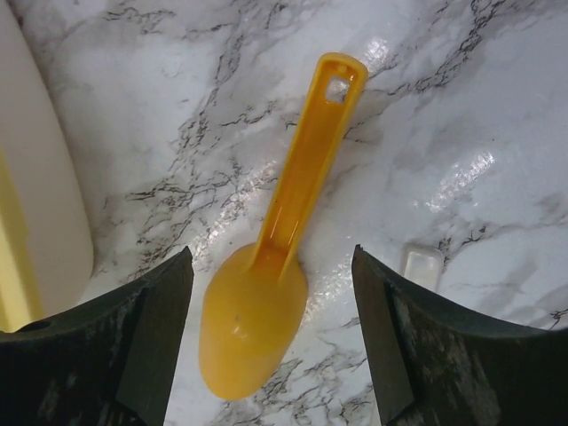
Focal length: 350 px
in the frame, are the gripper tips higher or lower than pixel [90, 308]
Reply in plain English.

The gripper tips are higher in the frame.

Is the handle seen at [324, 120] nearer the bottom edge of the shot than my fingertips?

No.

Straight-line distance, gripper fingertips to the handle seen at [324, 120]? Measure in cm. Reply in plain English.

The separation between the fingertips and the handle seen at [324, 120] measures 7.7 cm.

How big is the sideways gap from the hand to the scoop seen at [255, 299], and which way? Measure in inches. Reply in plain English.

For the fingers to line up with the scoop seen at [255, 299], the hand should shift 0.4 in to the left.

